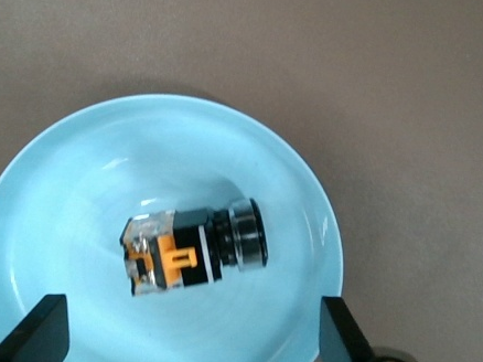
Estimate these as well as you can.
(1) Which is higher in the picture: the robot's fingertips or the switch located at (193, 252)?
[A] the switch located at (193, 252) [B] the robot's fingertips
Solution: A
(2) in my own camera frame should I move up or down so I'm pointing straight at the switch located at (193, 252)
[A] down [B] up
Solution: B
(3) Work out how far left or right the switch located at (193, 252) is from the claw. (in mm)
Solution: Left 2 mm
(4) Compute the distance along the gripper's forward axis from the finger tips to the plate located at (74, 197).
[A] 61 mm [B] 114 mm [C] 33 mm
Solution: A
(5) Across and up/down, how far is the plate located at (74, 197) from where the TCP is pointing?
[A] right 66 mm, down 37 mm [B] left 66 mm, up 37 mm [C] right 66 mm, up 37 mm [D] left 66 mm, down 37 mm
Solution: B
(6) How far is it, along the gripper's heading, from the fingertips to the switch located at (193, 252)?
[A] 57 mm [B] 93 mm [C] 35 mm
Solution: C
